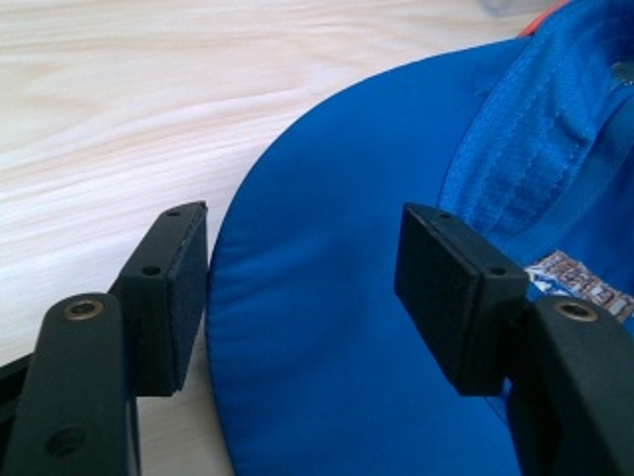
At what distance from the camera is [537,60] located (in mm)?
171

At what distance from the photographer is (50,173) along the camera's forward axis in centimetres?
12.8

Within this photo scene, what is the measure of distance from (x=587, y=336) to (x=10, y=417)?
0.088m

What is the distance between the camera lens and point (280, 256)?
12.1 cm

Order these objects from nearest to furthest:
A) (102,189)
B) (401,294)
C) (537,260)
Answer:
1. (401,294)
2. (102,189)
3. (537,260)

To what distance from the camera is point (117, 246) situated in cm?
12.3

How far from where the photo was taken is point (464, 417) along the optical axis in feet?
0.376

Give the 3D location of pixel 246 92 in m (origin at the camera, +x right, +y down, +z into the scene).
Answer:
(-0.027, -0.055, 0.159)

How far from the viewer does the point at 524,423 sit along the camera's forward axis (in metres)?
0.073

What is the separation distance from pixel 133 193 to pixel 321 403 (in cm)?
8.5

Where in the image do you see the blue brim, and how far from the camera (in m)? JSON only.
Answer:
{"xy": [434, 145], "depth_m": 0.156}

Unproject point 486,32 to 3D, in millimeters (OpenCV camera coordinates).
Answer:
(77, -94, 204)

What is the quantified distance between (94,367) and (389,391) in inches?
3.11

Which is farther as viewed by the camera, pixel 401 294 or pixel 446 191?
pixel 446 191

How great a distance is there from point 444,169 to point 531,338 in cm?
9.0

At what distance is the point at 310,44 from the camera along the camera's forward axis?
0.176m

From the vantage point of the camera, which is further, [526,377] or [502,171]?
[502,171]

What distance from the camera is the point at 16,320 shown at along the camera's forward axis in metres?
0.109
